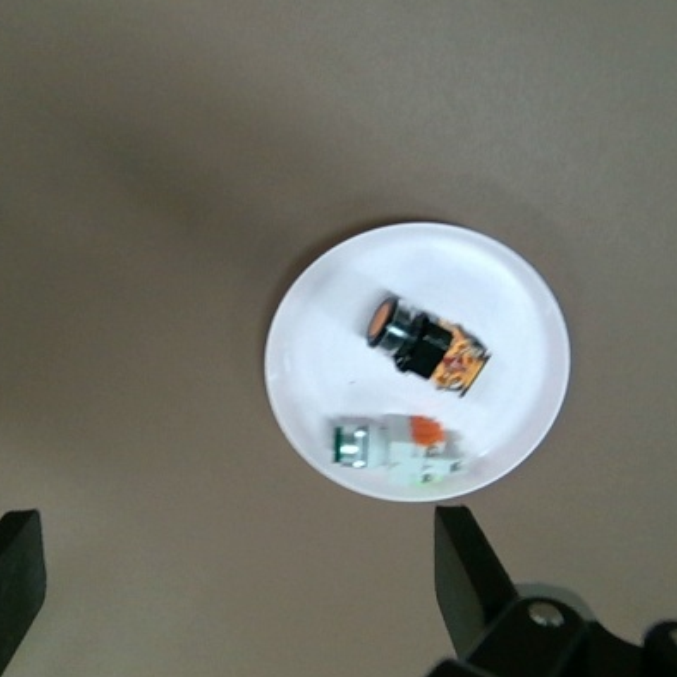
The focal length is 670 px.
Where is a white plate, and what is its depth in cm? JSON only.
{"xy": [322, 370], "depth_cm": 42.6}
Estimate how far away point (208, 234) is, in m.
0.417
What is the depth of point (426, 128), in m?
0.388
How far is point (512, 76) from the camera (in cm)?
37.7
